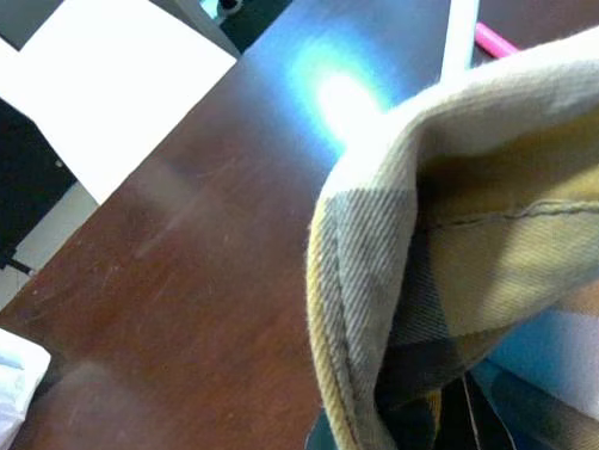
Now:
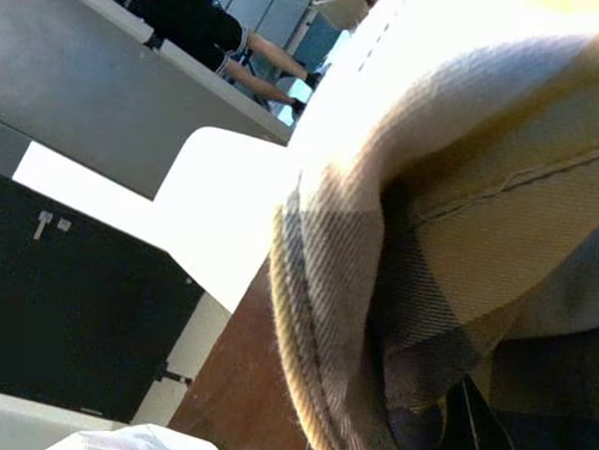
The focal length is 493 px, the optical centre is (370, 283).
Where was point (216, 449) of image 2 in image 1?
[49, 356]
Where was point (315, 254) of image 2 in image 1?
moved
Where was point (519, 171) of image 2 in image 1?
moved
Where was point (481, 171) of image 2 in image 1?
moved
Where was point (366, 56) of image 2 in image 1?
out of view
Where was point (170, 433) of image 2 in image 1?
out of view
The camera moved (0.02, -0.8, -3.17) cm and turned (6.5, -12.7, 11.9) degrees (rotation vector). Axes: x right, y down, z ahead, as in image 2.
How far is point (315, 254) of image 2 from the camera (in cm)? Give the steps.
Match in image 1: it moved, so can't triangulate
Depth by eye ≈ 5.2 cm
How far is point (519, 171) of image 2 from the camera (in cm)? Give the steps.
Match in image 1: it moved, so can't triangulate
Depth by eye ≈ 5.7 cm
